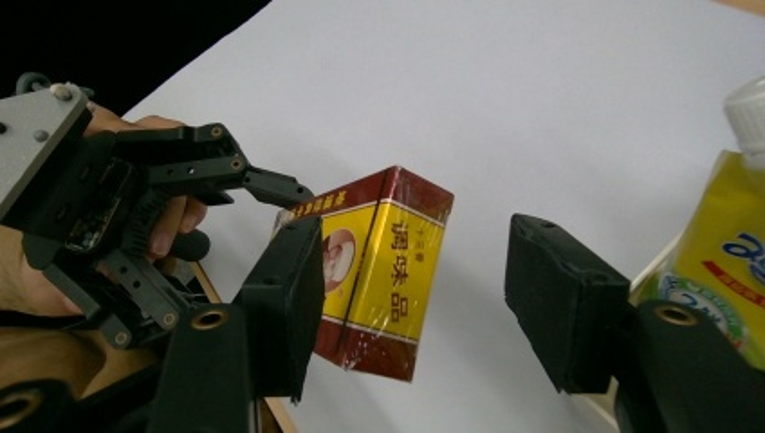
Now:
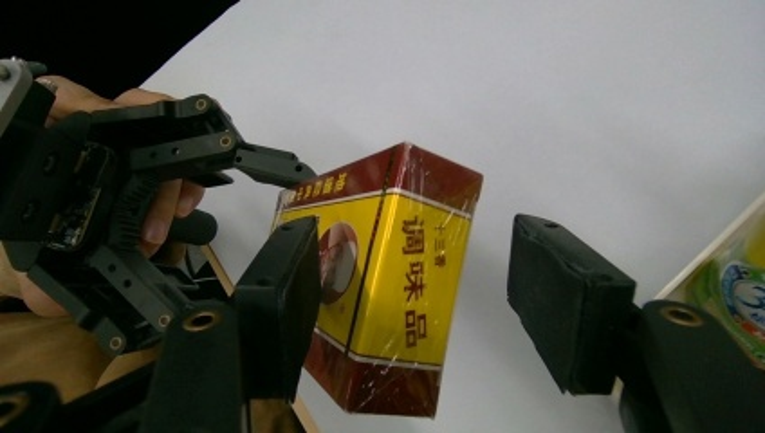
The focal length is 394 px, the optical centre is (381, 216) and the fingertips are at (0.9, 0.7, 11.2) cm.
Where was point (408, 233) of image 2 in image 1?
[396, 233]
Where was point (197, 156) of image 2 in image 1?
[210, 175]
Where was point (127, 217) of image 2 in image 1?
[138, 226]
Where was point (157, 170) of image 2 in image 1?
[171, 186]
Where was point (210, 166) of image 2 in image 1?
[219, 185]
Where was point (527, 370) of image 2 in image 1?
[497, 370]
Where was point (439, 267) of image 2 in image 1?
[418, 262]
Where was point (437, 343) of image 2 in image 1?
[415, 321]
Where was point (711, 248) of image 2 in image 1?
[656, 261]
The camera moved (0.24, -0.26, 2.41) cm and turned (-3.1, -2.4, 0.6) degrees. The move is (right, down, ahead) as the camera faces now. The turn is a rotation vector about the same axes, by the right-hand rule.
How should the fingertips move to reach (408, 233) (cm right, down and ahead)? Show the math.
Same point in image 1: (396, 233)
Lens distortion: small, but the shift is too small to rely on once the turn is undone
Depth by eye: about 10.5 cm
Right of the camera = (x - centre x) * depth / focal length = (408 - 381) * 10.5 / 394 = 0.7 cm
Down from the camera = (y - centre y) * depth / focal length = (233 - 216) * 10.5 / 394 = 0.5 cm
From the fingertips = (right, down, depth) - fingertips = (0.7, 0.5, 10.5) - (0.9, 0.7, 11.2) = (-0.2, -0.2, -0.7) cm
Between the fingers? yes
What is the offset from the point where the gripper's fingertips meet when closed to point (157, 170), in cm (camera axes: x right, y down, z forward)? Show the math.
Same point in image 1: (171, 186)
Lens distortion: small
With the camera's turn undone = (171, 186) rotated by (3.1, 2.4, -0.6) degrees = (190, 167)
Shift in x = 190 - 157 = 33 px
Pixels from centre = 190 - 381 = -191 px
Depth = (focal length * move right - pixels from centre * move ahead) / shift = (394 * 0.24 - (-191) * 2.41) / 33 = (94.56 - (-460.31)) / 33 = 554.87 / 33 = 16.8 cm
Right of the camera = (x - centre x) * depth / focal length = (157 - 381) * 16.8 / 394 = -9.6 cm
Down from the camera = (y - centre y) * depth / focal length = (170 - 216) * 16.8 / 394 = -2.0 cm
From the fingertips = (right, down, depth) - fingertips = (-9.6, -2.0, 16.8) - (0.9, 0.7, 11.2) = (-10.5, -2.7, 5.6) cm
Between the fingers? no
